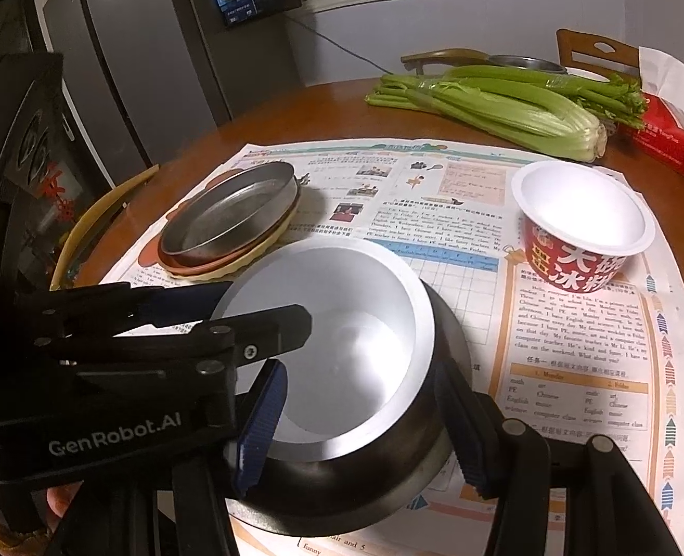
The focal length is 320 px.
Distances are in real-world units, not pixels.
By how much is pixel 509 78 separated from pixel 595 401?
49.0 cm

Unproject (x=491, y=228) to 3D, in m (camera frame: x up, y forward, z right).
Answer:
(0.040, 0.232, 0.119)

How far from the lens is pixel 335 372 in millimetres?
159

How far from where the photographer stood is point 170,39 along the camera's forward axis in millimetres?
687

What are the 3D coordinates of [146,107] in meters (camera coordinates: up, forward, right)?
(0.646, 0.922, -0.757)

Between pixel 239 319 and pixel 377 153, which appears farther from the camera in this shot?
pixel 377 153

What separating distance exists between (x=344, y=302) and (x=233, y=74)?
113.9 centimetres

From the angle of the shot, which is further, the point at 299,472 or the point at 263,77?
the point at 263,77

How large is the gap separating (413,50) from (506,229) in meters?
1.32

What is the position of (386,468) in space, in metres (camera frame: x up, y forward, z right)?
(-0.069, 0.100, 0.015)

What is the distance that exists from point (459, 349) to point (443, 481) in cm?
6.8

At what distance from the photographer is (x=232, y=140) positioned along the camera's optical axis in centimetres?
54.8

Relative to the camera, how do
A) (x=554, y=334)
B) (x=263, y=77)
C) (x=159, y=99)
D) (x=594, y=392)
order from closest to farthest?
(x=594, y=392) < (x=554, y=334) < (x=159, y=99) < (x=263, y=77)

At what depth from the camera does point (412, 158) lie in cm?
33.1

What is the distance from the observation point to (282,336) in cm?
12.4

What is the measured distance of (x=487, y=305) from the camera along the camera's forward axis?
18.5 centimetres

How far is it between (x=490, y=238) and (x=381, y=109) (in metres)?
0.37

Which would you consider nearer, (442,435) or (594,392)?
(442,435)

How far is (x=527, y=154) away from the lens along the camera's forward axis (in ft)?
0.99

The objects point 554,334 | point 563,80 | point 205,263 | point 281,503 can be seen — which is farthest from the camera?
point 563,80

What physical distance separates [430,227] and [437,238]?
0.01 metres

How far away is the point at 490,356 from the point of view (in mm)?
163

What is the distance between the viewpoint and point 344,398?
0.15m
